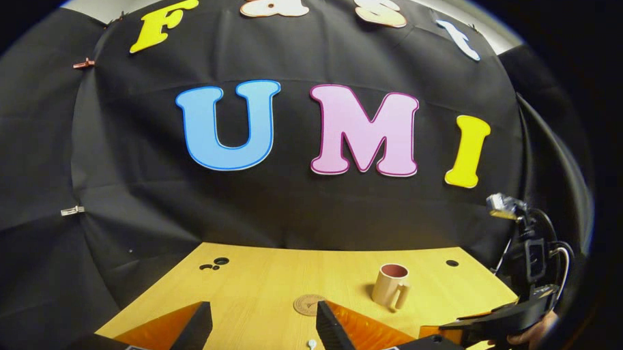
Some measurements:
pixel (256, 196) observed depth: 26.3 in.
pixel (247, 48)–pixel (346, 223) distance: 28.8 in.
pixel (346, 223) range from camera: 28.0 in.
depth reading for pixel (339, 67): 24.2 in.
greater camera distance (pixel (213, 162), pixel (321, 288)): Pixel (213, 162).
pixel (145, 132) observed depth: 22.8 in.
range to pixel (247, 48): 22.8 in.
